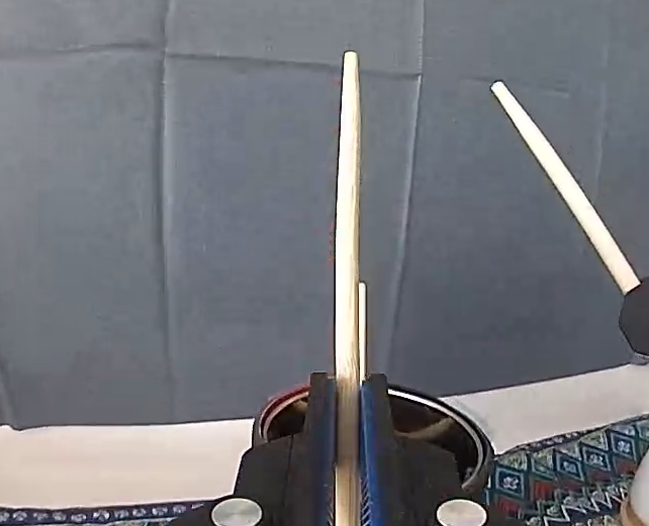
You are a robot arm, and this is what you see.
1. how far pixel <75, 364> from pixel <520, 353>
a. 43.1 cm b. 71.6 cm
a
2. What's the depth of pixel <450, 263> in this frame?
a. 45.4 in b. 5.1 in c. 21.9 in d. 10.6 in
c
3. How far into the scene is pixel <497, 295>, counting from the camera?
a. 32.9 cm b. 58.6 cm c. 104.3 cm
b
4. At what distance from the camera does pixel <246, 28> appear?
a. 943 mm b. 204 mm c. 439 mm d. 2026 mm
c
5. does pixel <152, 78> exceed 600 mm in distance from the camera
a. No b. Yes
a
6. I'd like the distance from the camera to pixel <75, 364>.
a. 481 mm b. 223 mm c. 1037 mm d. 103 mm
a
